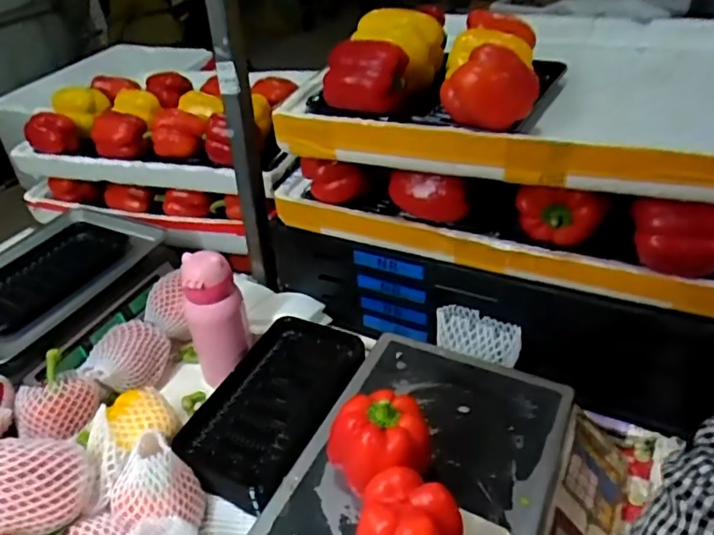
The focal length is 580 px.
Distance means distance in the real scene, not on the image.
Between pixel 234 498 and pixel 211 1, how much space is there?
0.58 meters

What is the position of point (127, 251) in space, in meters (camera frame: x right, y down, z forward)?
(-0.372, -0.027, 0.911)

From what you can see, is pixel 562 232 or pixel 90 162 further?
pixel 90 162

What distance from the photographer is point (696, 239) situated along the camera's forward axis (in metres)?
0.57

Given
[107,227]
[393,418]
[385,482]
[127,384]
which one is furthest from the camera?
[107,227]

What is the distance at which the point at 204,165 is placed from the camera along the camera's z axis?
93.7 cm

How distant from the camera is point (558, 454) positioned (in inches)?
23.00

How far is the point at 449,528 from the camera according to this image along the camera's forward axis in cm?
44.9

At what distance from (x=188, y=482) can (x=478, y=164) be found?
0.45 m

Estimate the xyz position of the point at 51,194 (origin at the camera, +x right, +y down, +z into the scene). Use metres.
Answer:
(-0.609, -0.146, 1.117)

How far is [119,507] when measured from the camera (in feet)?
1.86

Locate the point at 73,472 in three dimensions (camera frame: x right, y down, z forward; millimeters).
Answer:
(-278, 201, 549)

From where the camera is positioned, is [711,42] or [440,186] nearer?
[440,186]

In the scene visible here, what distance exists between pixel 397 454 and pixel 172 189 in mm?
692

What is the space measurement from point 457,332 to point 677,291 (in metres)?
0.23

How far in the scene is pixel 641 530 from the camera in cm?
40.4

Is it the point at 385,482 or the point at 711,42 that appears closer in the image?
the point at 385,482

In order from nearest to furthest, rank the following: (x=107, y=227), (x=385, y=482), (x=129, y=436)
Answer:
(x=385, y=482)
(x=129, y=436)
(x=107, y=227)

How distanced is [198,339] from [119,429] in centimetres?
16.1

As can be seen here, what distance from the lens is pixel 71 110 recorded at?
1.08 metres

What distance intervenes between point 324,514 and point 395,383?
0.18m

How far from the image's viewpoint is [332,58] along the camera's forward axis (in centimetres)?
66.9

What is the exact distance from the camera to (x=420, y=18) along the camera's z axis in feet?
2.30
